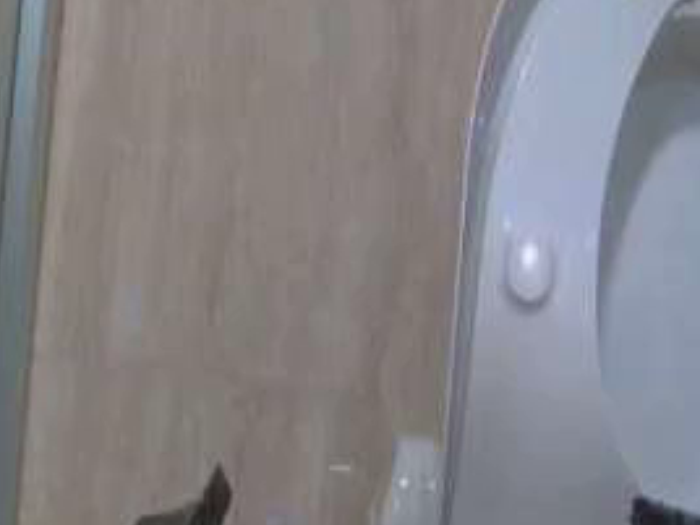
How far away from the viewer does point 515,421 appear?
1.765 feet

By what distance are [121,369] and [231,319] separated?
0.363 feet

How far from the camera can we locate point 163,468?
82.4 cm

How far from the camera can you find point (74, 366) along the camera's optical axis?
2.722 ft

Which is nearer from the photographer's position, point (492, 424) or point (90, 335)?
point (492, 424)

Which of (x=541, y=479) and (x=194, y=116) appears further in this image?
(x=194, y=116)

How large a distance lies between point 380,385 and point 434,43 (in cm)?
27.1

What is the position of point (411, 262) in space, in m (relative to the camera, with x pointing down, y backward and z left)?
(-0.001, -0.854, -0.060)

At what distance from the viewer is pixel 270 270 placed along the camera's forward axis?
84.7 cm

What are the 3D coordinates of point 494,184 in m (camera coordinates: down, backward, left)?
(-0.040, -0.566, -0.097)

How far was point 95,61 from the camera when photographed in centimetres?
85.9

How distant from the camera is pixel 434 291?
0.86m

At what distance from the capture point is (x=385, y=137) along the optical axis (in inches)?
33.98

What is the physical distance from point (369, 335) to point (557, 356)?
327 mm

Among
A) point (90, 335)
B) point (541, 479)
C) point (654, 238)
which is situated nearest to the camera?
point (541, 479)

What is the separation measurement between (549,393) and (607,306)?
0.10 meters

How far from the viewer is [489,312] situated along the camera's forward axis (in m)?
0.54

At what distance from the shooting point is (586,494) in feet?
1.76

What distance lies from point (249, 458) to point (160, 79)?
11.75 inches

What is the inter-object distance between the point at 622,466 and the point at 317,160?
422 millimetres

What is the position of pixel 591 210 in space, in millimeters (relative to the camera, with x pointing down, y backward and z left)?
(-27, -564, -163)

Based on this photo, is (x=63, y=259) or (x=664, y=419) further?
(x=63, y=259)

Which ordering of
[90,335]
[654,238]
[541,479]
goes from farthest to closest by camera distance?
[90,335], [654,238], [541,479]
